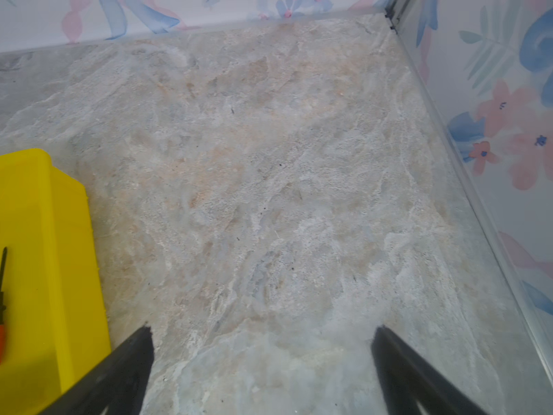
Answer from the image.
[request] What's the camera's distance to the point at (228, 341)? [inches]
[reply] 10.4in
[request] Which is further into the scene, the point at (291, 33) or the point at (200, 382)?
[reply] the point at (291, 33)
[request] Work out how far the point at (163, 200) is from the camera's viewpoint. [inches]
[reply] 12.0in
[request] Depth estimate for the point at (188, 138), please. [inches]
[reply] 13.2in
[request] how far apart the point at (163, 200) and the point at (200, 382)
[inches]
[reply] 8.1in
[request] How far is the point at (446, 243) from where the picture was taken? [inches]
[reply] 12.6in
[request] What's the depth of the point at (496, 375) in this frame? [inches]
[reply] 11.1in
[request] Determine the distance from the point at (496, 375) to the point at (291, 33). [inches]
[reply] 21.2in
